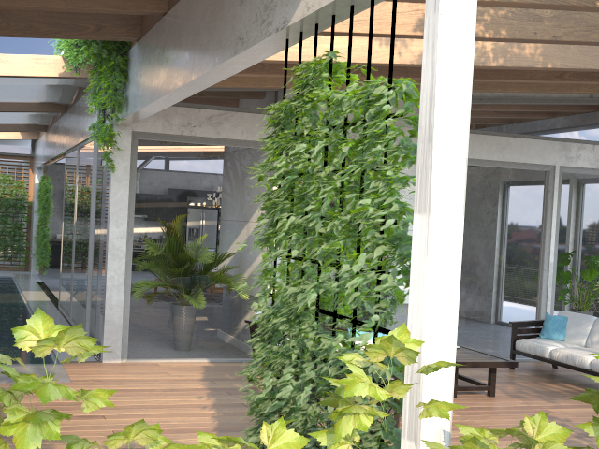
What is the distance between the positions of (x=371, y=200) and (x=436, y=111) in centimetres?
54

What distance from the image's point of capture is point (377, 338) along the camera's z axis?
244 cm

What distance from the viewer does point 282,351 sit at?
425 cm

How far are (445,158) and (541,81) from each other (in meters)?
7.33

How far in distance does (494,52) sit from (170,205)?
3891 millimetres

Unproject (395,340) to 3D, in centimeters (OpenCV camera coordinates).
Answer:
(25, 31, 222)

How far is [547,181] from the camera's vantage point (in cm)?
1149

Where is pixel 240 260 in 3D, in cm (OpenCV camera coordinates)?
(-71, 43, 990)

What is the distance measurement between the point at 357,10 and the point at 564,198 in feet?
27.9

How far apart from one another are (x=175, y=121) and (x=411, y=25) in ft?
12.2

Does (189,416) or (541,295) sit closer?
(189,416)

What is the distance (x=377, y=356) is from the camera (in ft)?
7.52

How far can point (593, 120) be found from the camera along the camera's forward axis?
38.6 feet

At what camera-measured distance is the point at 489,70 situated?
30.9ft

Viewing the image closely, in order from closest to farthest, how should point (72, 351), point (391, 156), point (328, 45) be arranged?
point (72, 351) → point (391, 156) → point (328, 45)

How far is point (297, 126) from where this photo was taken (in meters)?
4.20

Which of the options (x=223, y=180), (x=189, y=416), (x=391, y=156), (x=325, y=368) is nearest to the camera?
(x=391, y=156)

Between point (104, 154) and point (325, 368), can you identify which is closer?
point (325, 368)

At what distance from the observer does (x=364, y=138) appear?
3.41m

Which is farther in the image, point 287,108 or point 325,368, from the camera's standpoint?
point 287,108

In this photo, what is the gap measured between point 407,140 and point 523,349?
785 centimetres

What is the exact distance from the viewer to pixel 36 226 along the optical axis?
20913 mm

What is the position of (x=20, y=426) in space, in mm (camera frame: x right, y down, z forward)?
(-622, 450, 1801)
